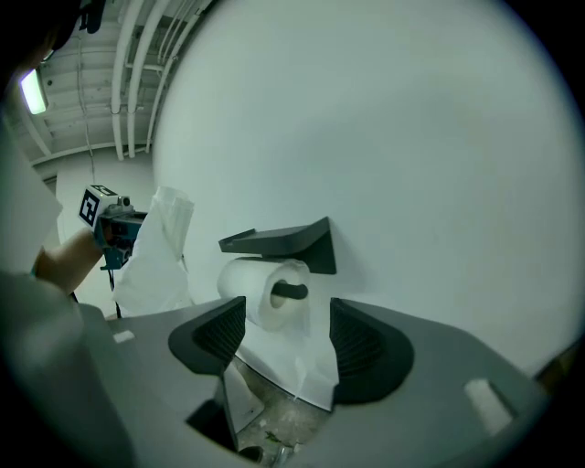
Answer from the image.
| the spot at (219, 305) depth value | 0.068 m |
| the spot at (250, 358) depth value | 0.645 m |
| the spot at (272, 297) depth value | 0.178 m |
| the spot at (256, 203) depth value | 0.272 m |
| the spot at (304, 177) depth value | 0.200 m |
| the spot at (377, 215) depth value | 0.155 m |
